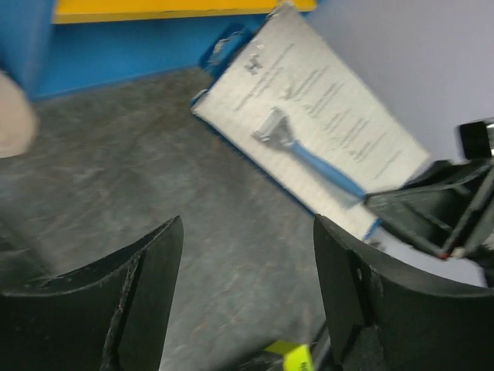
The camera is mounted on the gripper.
Align with the beige cloth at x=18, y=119: left or right?
Answer:
left
How far does the hand have to reach forward to get level with the beige cloth?
Answer:
0.163 m
